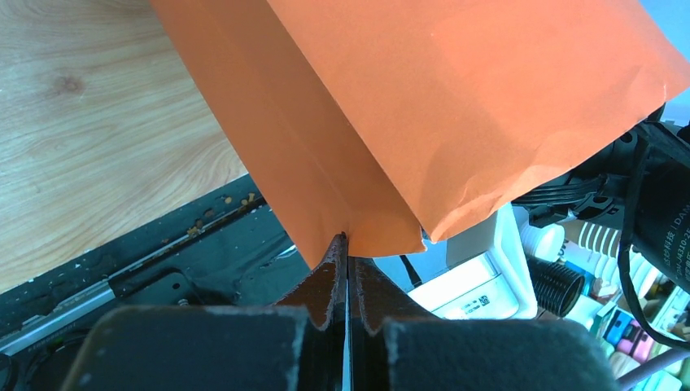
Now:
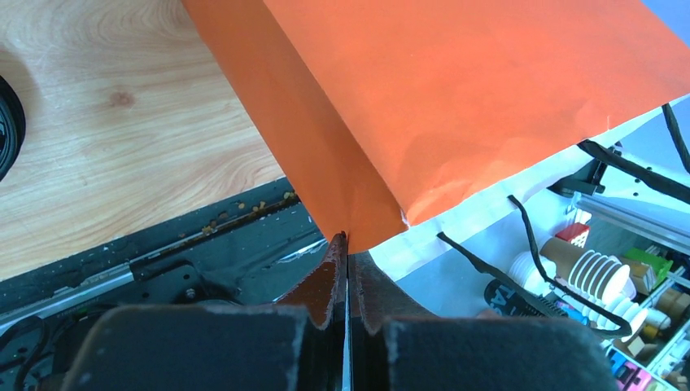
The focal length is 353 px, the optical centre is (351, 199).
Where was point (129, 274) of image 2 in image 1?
[109, 292]
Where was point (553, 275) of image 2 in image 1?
[562, 240]
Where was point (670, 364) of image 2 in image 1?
[674, 317]
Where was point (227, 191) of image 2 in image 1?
[209, 184]
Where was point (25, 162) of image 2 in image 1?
out of view
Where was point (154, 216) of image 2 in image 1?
[128, 221]
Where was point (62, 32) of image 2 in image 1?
out of view
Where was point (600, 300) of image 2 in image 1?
[614, 259]
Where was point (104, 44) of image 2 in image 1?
[34, 17]
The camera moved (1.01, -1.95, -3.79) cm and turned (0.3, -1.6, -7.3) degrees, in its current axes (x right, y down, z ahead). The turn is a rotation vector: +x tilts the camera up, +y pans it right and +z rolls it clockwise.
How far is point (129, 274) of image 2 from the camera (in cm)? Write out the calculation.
Match in image 1: (109, 292)
Lens distortion: small
Without the rotation = (109, 292) rotated by (-0.3, 1.6, 7.3) degrees = (113, 262)
Disparity in x = 113 - 129 = -16 px
Pixels from centre = 113 - 351 = -238 px
Depth = (focal length * move right - pixels from centre * move ahead) / disparity = (353 * 1.01 - (-238) * (-3.79)) / (-16) = (356.53 - 902.02) / (-16) = -545.49 / (-16) = 34.1 cm
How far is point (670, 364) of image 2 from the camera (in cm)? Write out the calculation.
Match in image 1: (674, 317)
Lens distortion: small
Without the rotation = (674, 317) rotated by (-0.3, 1.6, 7.3) degrees = (675, 364)
Disparity in x = 675 - 670 = 5 px, too small to triangulate
Estimated depth ≈ 348.2 cm
